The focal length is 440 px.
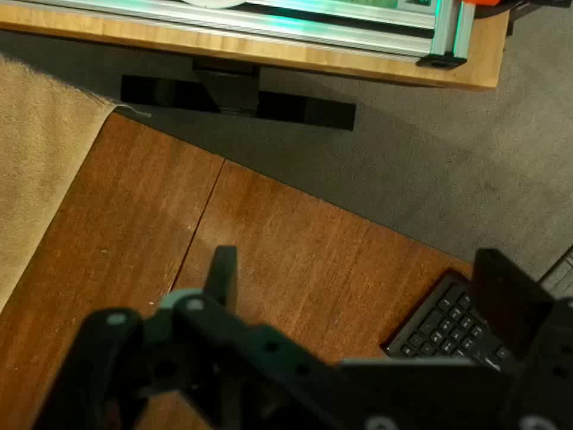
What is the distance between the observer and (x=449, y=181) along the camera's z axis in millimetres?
1342

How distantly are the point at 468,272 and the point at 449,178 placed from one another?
0.836 meters

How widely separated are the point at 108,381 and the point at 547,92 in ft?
5.056

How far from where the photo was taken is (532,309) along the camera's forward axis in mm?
127

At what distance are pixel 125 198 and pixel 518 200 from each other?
1.236 m

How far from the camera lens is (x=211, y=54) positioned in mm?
469

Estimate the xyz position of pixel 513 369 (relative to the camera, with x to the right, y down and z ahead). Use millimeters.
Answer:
(289, 198, 571)

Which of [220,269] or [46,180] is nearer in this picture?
[220,269]

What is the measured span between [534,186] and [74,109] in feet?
4.341

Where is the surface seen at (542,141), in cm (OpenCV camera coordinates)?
(76.9, -22.2, 135.3)

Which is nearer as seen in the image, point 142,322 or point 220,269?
point 142,322

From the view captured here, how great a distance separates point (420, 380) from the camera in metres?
0.092

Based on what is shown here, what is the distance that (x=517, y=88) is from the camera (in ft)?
4.348

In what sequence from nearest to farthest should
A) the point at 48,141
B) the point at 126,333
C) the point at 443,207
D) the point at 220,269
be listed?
the point at 126,333 → the point at 220,269 → the point at 48,141 → the point at 443,207

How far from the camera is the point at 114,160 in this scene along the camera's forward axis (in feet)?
1.710

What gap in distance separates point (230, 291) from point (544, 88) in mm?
1488

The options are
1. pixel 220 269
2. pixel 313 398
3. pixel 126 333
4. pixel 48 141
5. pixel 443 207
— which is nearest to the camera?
pixel 313 398

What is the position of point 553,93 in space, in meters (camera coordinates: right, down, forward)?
(0.791, -0.362, 1.338)

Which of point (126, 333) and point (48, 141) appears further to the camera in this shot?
point (48, 141)

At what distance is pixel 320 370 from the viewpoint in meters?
0.085

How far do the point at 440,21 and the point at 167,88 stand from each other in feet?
2.976

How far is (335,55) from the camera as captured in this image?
1.491ft

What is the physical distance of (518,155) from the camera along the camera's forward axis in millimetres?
1352
